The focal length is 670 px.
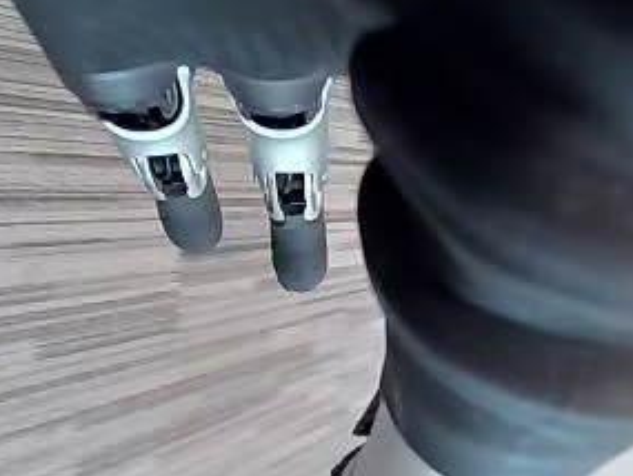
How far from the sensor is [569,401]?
0.077m

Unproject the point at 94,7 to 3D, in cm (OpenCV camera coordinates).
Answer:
(-2.7, -2.7, 9.4)

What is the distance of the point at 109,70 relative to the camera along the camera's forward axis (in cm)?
10.8

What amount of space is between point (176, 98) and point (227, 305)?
85.9 centimetres

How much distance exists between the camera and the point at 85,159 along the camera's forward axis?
2.495 feet

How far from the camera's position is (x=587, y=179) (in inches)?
2.44

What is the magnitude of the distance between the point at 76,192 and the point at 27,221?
61 mm

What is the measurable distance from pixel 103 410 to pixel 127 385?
0.042 m

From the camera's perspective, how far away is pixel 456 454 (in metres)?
0.103

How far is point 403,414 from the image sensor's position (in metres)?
0.111

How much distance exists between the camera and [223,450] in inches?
40.59

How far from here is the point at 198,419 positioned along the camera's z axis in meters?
0.971

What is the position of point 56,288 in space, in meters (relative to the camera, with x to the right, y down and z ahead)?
(-0.278, 0.059, 0.762)

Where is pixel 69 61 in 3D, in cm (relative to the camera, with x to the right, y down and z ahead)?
(-3.5, -2.4, 10.8)

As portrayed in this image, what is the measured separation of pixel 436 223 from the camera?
0.241ft

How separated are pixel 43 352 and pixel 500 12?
0.784 m

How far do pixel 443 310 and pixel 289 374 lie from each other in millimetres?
1069
